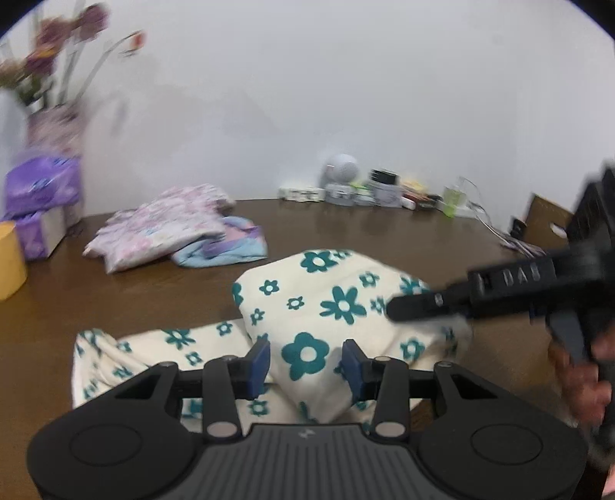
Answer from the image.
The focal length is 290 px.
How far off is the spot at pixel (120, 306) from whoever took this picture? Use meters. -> 0.253 meters.
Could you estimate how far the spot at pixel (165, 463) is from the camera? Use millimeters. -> 44 millimeters.
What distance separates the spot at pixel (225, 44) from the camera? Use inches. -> 17.9 inches.
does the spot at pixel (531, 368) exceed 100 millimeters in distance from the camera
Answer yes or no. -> Yes.
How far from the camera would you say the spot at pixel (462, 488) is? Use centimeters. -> 3.6 centimeters.
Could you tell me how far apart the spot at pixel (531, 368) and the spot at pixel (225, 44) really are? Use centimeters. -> 78.9 centimeters.
